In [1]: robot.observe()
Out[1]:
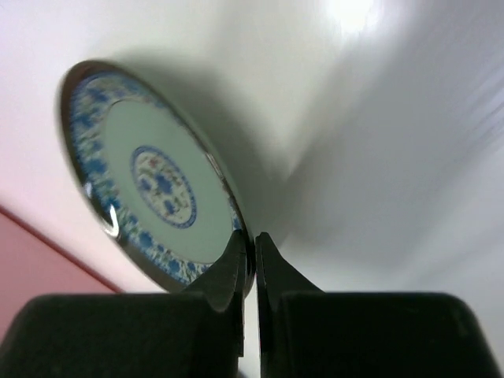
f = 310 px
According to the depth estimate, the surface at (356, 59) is 11.8 cm from the camera.
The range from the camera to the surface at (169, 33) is 14.2 cm.
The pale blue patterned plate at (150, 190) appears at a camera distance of 19.4 cm.
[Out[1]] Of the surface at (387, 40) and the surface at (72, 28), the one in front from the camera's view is the surface at (387, 40).
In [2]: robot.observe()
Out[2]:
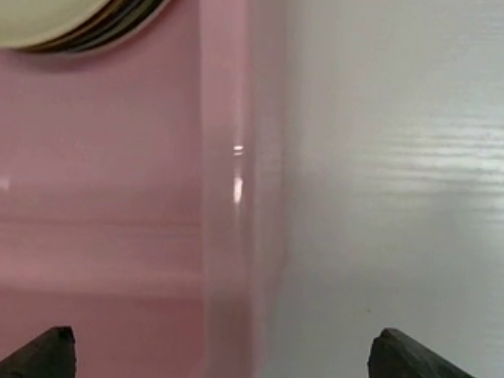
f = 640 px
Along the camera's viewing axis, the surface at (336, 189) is 31.8 cm out.
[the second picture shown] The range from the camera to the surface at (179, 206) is 34.0 cm.
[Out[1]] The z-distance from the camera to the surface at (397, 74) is 11.6 cm.
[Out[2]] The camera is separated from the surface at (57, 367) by 12.9 cm.
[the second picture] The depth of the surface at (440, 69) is 30.5 cm.
